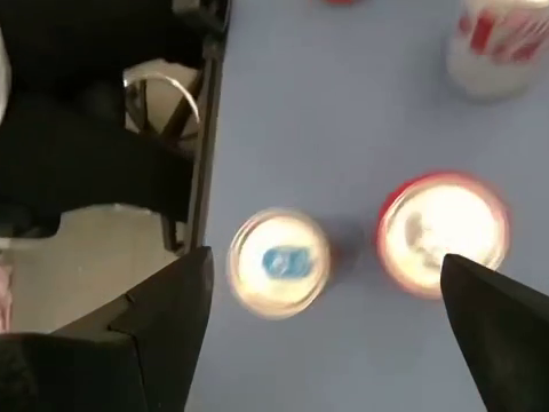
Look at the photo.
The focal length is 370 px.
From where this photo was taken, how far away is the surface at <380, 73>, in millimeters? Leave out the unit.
301
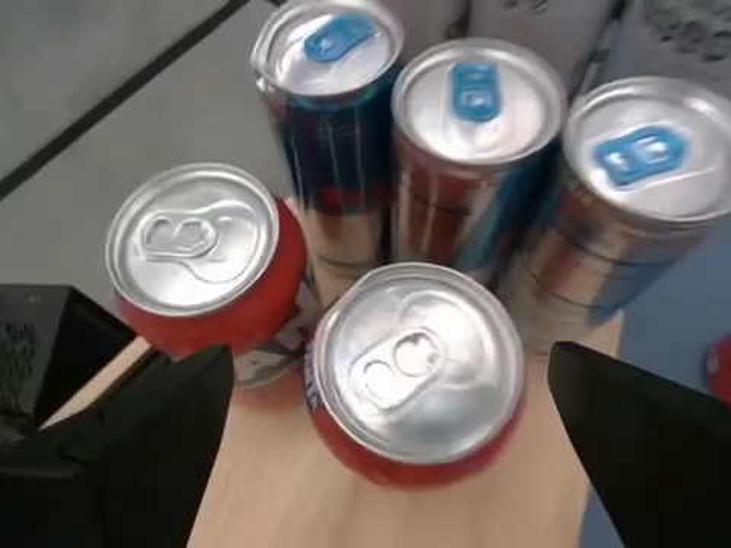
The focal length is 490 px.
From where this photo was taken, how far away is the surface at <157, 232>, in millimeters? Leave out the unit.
145
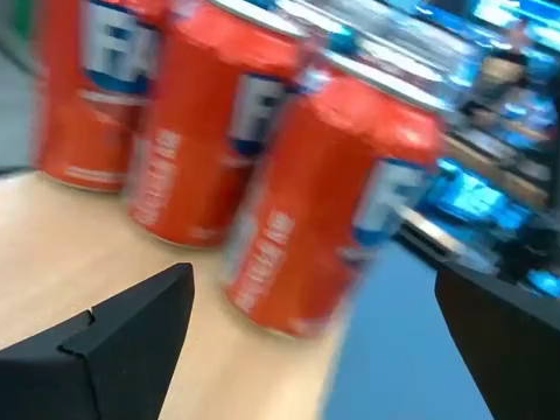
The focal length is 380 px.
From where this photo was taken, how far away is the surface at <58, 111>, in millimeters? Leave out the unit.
198
